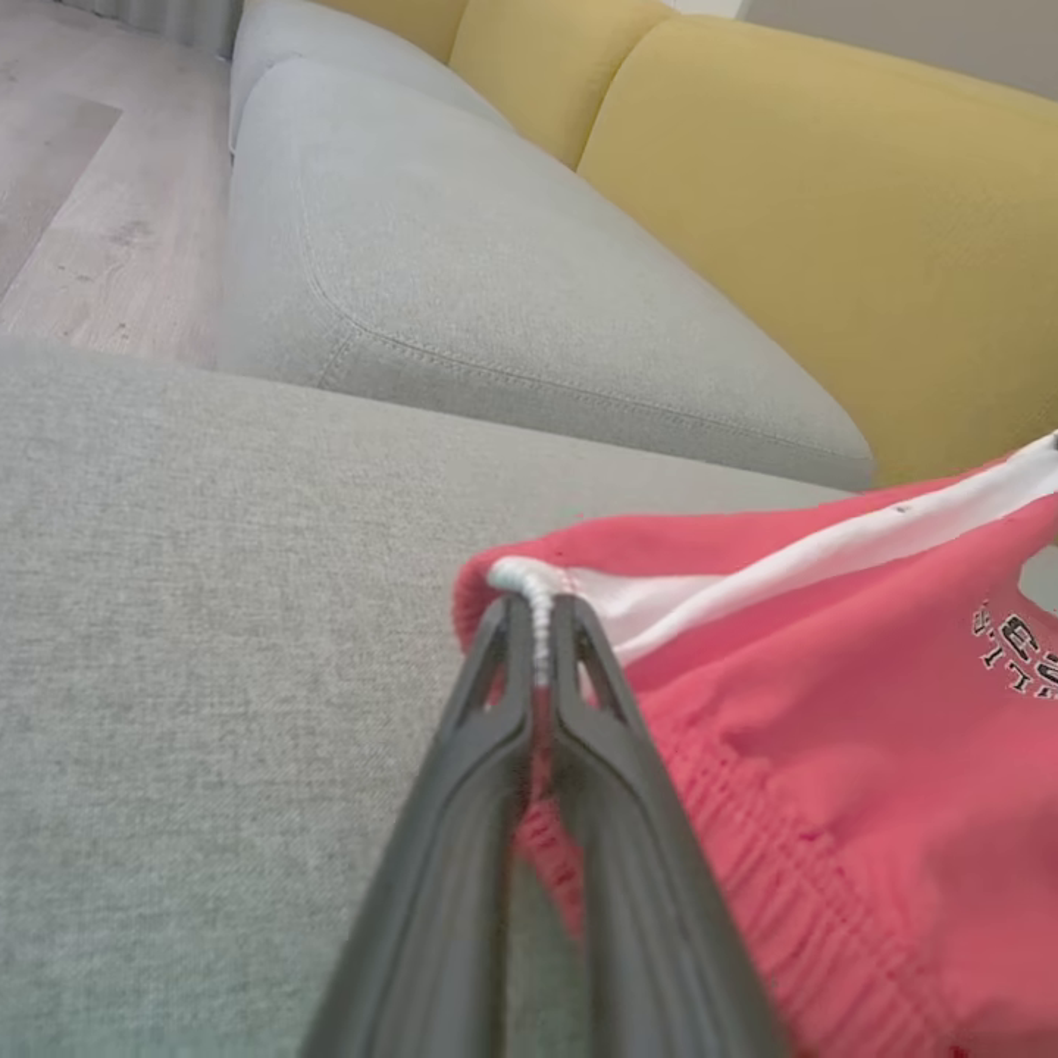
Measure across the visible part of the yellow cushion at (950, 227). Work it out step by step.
Actual span ≈ 42.2 cm
Opposite edges: (880, 468), (992, 86)
Span in the image = sqrt((992 - 880)^2 + (468 - 86)^2) = 398 px
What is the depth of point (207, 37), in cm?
269.8
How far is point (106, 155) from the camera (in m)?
1.458
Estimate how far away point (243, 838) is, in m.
0.126
